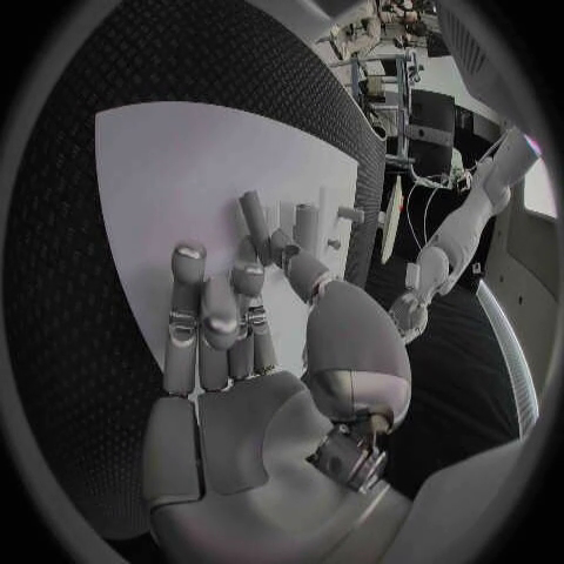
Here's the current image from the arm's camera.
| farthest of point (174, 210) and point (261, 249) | point (261, 249) |
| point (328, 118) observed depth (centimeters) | 18 |
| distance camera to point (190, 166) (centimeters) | 8 |
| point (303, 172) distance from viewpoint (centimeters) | 16 |
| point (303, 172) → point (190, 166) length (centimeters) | 12 |
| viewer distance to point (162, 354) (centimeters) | 10 |
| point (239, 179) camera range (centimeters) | 11 |
